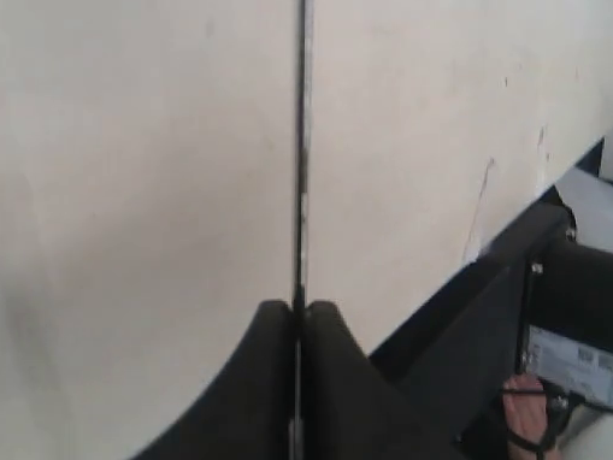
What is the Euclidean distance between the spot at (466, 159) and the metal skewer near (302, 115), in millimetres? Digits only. 163
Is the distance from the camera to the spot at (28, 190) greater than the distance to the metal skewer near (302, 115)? No
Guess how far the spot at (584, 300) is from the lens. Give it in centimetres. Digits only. 39.7
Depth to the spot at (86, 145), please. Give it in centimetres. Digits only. 14.8
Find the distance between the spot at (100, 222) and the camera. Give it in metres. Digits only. 0.157
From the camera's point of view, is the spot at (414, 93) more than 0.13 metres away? Yes
